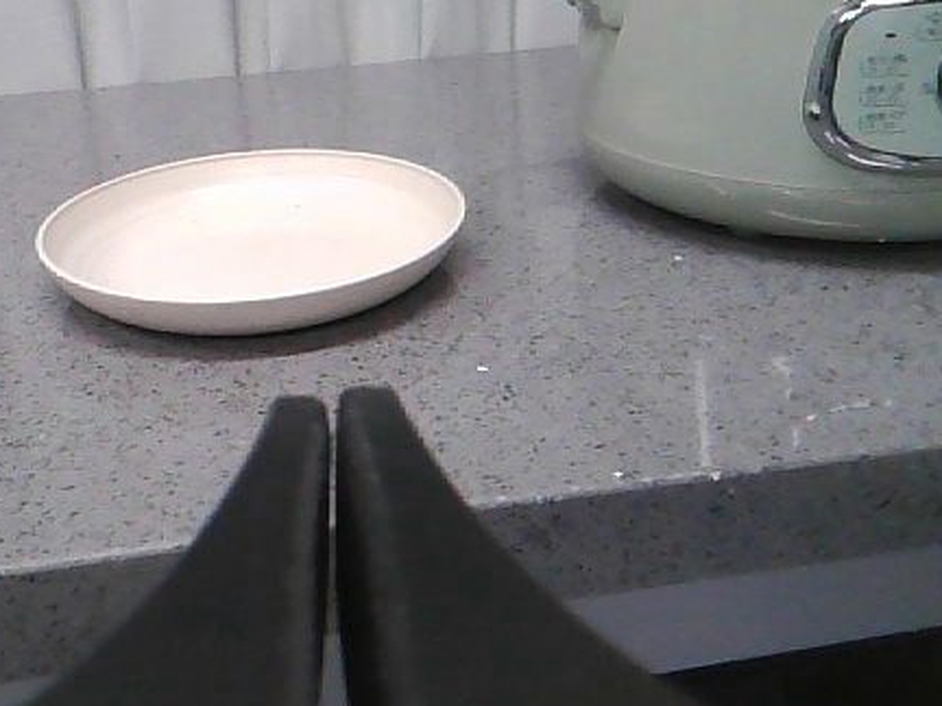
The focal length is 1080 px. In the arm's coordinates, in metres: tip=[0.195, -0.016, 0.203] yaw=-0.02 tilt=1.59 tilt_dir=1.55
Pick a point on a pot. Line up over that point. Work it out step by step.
Pot: at (836, 92)
Where the gripper would land: below the image
Gap right in the image: about 0.203 m
Gap up in the image: about 0.311 m
Image right, in the arm's axes = (cos(yaw), sin(yaw)) = (cos(-0.02), sin(-0.02)) = (1.000, -0.020)
Image up, in the arm's axes = (-sin(yaw), cos(yaw)) = (0.020, 1.000)
Move = gap right * image right + gap up * image up = 0.203 * (1.000, -0.020) + 0.311 * (0.020, 1.000) = (0.209, 0.307) m
New position = tip + move = (0.195, -0.016) + (0.209, 0.307) = (0.404, 0.291) m
Distance to move = sqrt(0.209^2 + 0.307^2) = 0.371 m
Lined up before the move (within 0.02 m)? 0.371 >= 0.02, so no
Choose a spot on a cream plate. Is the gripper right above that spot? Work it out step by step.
Cream plate: at (262, 240)
Where the gripper would land: below the image
Gap right in the image: about -0.034 m
Gap up in the image: about 0.381 m
Image right, in the arm's axes = (cos(yaw), sin(yaw)) = (cos(-0.02), sin(-0.02)) = (1.000, -0.020)
Image up, in the arm's axes = (-sin(yaw), cos(yaw)) = (0.020, 1.000)
Move = gap right * image right + gap up * image up = -0.034 * (1.000, -0.020) + 0.381 * (0.020, 1.000) = (-0.026, 0.382) m
New position = tip + move = (0.195, -0.016) + (-0.026, 0.382) = (0.169, 0.366) m
Distance to move = sqrt((-0.026)^2 + 0.382^2) = 0.383 m
Lined up (within 0.02 m)? 0.383 >= 0.02, so no
